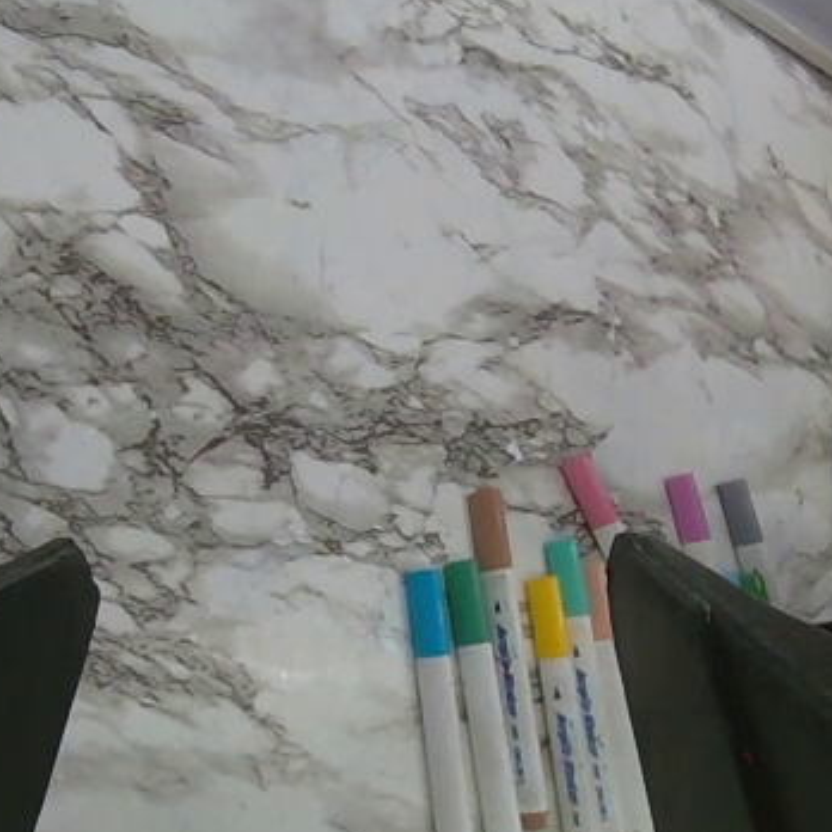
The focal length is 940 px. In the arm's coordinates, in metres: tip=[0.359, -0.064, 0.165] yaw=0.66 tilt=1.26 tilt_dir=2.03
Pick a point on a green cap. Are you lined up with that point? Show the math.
Green cap: pixel (467, 606)
Spot straight below the gripper: (86, 645)
Gap right in the image ≈ 0.130 m
Gap up in the image ≈ 0.021 m
Image right, in the arm's axes = (cos(yaw), sin(yaw)) = (cos(0.66), sin(0.66)) = (0.790, 0.613)
Image up, in the arm's axes = (-sin(yaw), cos(yaw)) = (-0.613, 0.790)
Move = gap right × image right + gap up × image up = 0.130 × (0.790, 0.613) + 0.021 × (-0.613, 0.790) = (0.090, 0.096) m
New position = tip + move = (0.359, -0.064) + (0.090, 0.096) = (0.449, 0.032) m
Length of the move = √(0.090² + 0.096²) = 0.132 m
Lined up (within 0.02 m)? 0.132 ≥ 0.02, so no
